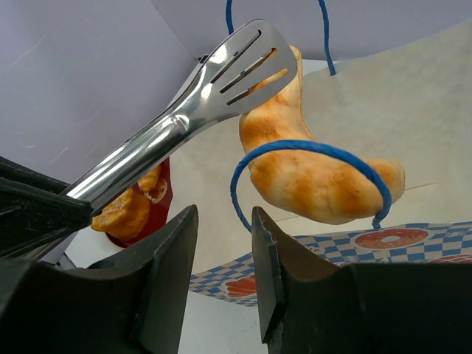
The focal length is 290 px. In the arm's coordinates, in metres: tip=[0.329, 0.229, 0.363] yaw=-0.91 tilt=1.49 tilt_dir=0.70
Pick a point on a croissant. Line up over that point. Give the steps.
Croissant: at (315, 186)
Going straight down, the gripper lands at: (341, 315)
Error right in the picture ≈ 0.045 m, ignoring height (the point only appears left of the landing spot because of the viewpoint)
Error up in the picture ≈ 0.013 m
Picture right, in the arm's axes = (cos(yaw), sin(yaw)) = (cos(-0.91), sin(-0.91)) = (0.614, -0.790)
Picture up, in the arm's axes = (-sin(yaw), cos(yaw)) = (0.790, 0.614)
Move = error right × picture right + error up × picture up = 0.045 × (0.614, -0.790) + 0.013 × (0.790, 0.614) = (0.038, -0.028) m
Target = tip + move = (0.329, 0.229) + (0.038, -0.028) = (0.367, 0.201) m
Distance to move = √(0.038² + (-0.028)²) = 0.047 m
Already lined up (within 0.02 m)? 0.047 ≥ 0.02, so no
